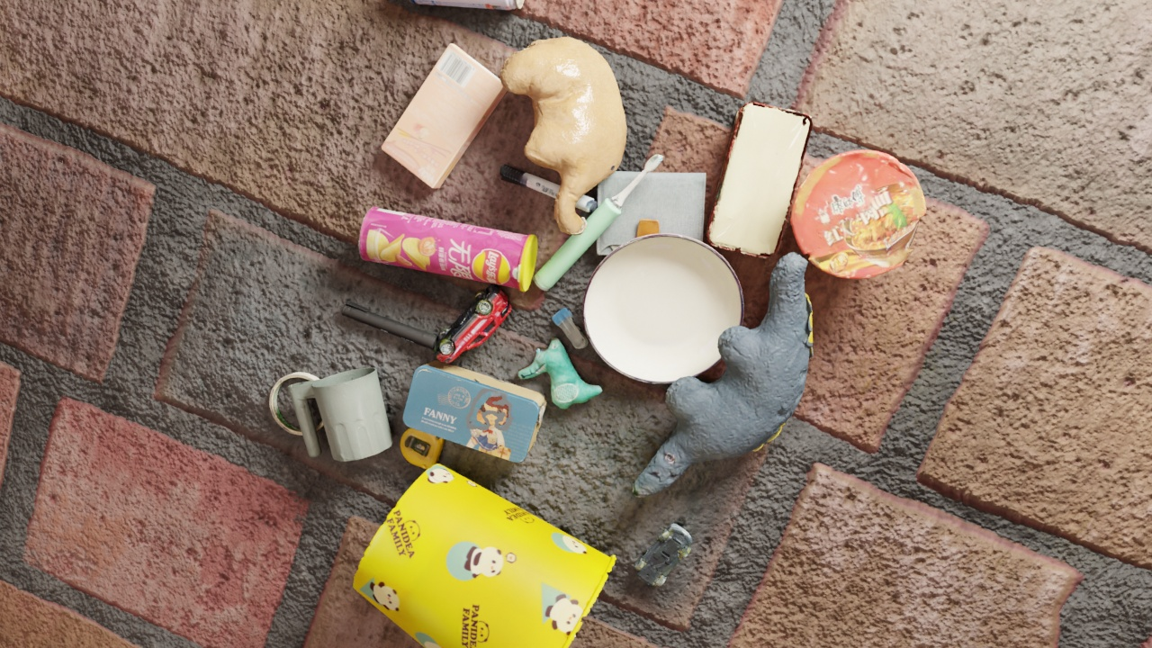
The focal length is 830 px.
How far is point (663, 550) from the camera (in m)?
1.054
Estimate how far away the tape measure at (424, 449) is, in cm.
109.7
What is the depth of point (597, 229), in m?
0.976
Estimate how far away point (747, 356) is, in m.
0.936
